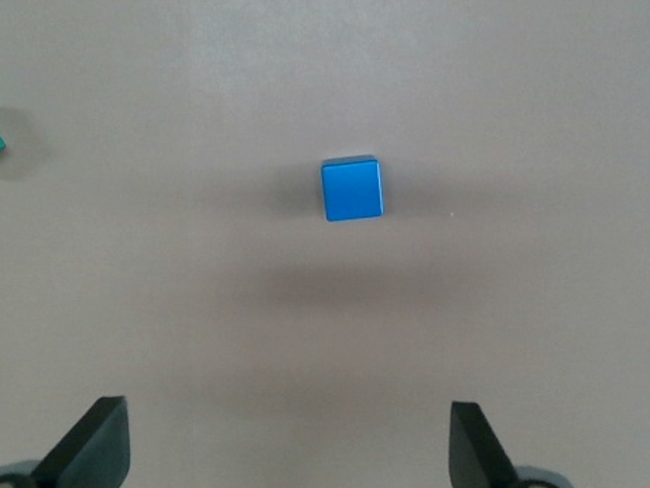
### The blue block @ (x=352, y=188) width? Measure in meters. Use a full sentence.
The blue block @ (x=352, y=188) is approximately 0.049 metres in width.

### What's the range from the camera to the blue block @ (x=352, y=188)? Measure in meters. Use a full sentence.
The camera sees the blue block @ (x=352, y=188) at a depth of 0.475 metres.

